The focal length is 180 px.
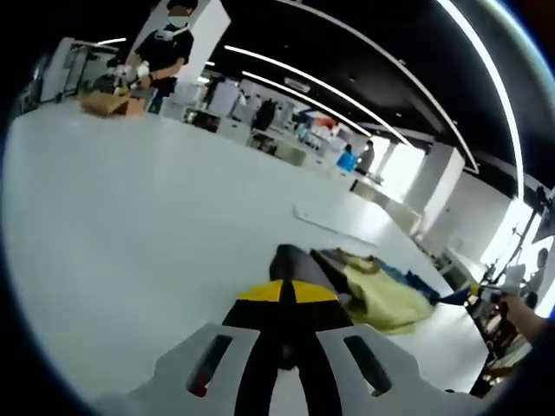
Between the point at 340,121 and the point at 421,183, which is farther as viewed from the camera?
the point at 340,121

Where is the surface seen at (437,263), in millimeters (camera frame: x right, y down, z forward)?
(2078, 818, 1771)

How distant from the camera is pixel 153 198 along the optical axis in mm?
265

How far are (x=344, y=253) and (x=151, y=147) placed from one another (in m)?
0.60

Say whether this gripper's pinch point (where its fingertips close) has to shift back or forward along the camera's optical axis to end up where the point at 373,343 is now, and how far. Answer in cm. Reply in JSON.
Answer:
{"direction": "back", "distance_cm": 7.7}

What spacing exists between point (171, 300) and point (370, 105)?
5.79 metres

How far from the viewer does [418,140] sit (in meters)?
4.37

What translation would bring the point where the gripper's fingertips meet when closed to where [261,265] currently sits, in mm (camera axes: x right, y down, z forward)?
(-33, 40, 135)

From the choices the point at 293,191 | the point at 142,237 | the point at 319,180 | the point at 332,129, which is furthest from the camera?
the point at 332,129

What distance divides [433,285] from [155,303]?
738 millimetres

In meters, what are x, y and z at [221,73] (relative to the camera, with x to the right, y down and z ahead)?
(-2.122, -4.356, 4.728)

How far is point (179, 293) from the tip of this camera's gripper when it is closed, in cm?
12.6

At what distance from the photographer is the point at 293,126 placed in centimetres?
550.7

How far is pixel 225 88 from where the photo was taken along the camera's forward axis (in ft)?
5.86

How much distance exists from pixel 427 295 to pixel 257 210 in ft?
1.57

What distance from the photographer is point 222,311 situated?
0.17m

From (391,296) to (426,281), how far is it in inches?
11.94

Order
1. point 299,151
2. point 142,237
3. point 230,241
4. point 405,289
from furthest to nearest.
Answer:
point 299,151, point 405,289, point 230,241, point 142,237

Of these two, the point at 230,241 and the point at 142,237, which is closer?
the point at 142,237

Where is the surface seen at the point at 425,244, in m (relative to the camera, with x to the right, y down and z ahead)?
(2.650, 0.772, 2.681)

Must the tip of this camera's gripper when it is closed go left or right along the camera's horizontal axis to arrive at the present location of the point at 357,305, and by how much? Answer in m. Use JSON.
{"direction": "right", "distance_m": 0.109}

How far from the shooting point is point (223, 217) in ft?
1.05

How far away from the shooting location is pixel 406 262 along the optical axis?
51.8 centimetres

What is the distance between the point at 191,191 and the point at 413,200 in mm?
4710

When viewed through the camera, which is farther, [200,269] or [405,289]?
[405,289]

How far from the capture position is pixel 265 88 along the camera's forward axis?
17.936ft

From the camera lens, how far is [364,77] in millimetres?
3055
